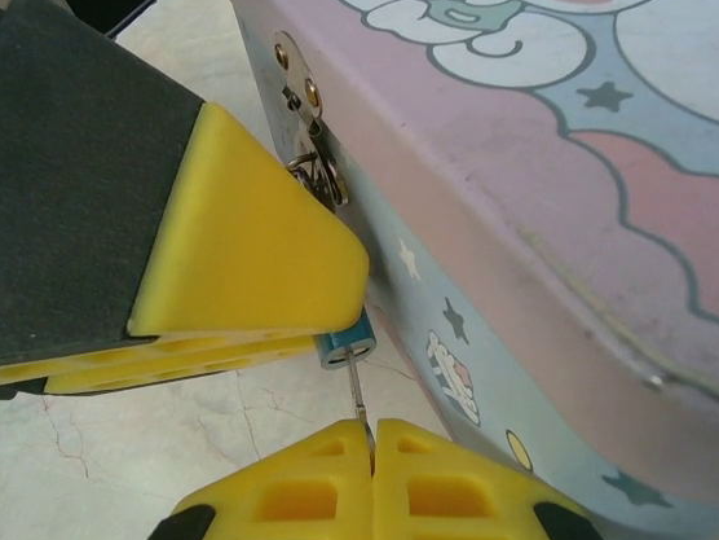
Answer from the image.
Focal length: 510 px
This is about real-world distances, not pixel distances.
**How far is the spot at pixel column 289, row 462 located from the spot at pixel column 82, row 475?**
About 17.5 cm.

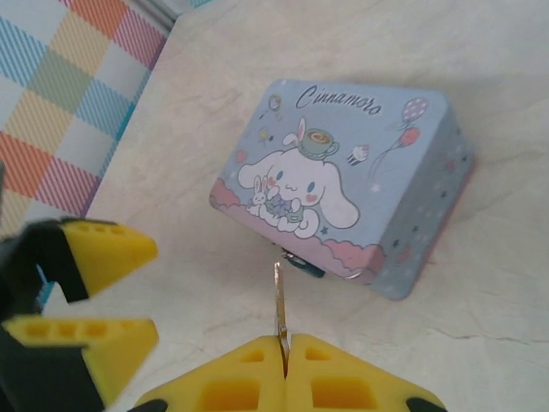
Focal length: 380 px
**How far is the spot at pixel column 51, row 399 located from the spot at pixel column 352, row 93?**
About 25.2 cm.

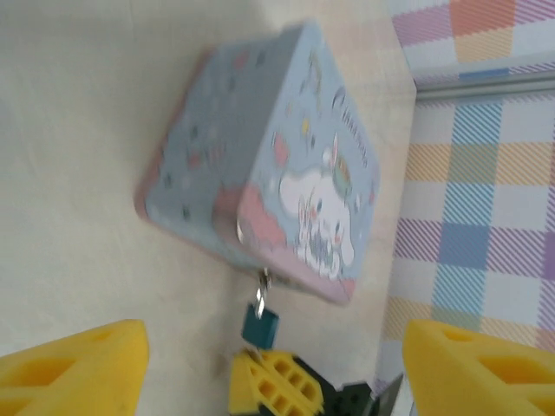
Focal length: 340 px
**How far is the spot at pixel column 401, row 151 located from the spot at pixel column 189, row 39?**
About 56.1 cm.

